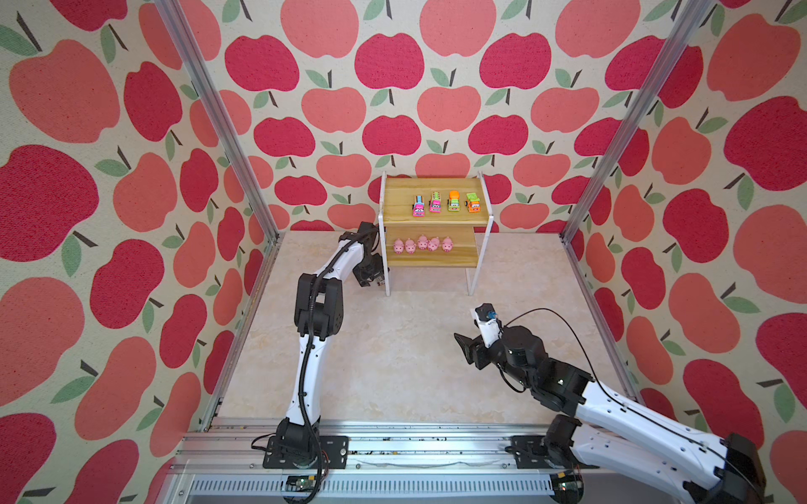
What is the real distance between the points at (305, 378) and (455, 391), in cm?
41.9
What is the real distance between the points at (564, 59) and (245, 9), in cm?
80.9
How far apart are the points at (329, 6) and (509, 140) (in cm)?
61.2
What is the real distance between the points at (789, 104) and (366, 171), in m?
0.959
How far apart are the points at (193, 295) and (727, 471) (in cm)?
108.3
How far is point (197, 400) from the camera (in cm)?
84.3
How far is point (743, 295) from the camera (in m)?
0.614
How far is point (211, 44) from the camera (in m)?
0.773
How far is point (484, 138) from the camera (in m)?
0.987
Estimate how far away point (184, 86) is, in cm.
78.2
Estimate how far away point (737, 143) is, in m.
0.626
